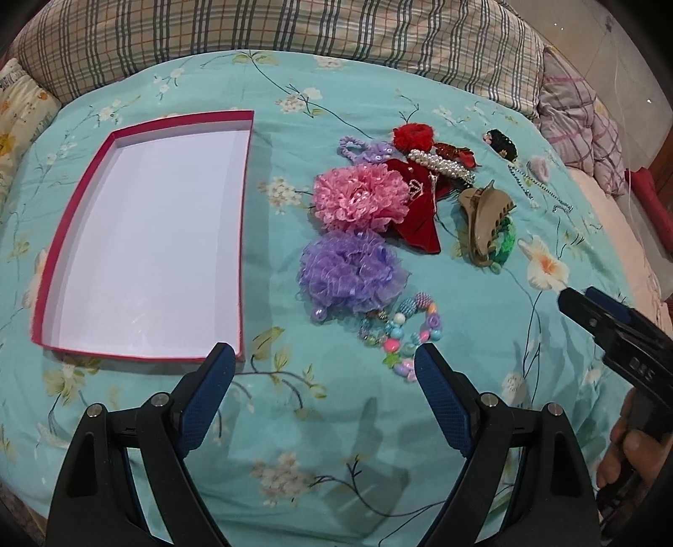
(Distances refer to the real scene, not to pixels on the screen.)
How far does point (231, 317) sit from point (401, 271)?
0.134m

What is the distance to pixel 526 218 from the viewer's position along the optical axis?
10.43 inches

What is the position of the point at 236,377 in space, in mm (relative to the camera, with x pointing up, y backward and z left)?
(-71, -164, 61)

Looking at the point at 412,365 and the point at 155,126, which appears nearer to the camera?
the point at 412,365

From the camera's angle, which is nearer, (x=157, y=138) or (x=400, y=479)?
(x=400, y=479)

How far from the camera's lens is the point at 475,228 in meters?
0.214

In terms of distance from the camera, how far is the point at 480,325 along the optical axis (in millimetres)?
187

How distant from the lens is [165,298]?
181 millimetres

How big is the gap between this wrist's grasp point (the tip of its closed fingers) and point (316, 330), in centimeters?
6.2

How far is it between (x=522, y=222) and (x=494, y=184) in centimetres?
6.6

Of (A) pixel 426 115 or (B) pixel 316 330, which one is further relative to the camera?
(A) pixel 426 115

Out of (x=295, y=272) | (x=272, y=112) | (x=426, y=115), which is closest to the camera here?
(x=295, y=272)

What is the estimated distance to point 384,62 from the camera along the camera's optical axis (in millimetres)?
396

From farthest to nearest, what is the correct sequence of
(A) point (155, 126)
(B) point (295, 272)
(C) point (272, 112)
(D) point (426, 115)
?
(D) point (426, 115) → (C) point (272, 112) → (A) point (155, 126) → (B) point (295, 272)

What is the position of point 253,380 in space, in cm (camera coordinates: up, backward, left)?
(-7.3, -16.5, 4.9)

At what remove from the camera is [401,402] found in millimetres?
164

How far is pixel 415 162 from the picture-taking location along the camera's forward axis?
0.882ft

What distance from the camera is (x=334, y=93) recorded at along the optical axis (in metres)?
0.336

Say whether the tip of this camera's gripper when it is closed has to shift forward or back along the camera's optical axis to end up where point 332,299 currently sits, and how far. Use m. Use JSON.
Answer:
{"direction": "forward", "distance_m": 0.055}

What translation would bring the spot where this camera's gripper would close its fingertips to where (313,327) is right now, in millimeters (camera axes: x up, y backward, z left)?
(-5, -62, 7)

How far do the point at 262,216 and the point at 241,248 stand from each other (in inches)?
1.79

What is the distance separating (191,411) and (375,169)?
238mm

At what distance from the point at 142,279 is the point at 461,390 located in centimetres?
23.4

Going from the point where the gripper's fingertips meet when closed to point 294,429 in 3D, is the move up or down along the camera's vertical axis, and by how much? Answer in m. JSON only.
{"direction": "down", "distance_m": 0.069}

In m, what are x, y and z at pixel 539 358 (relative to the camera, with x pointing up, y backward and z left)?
(-0.075, -0.165, -0.195)

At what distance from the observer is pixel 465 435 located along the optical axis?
2.42 inches

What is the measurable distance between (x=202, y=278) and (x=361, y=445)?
0.576 ft
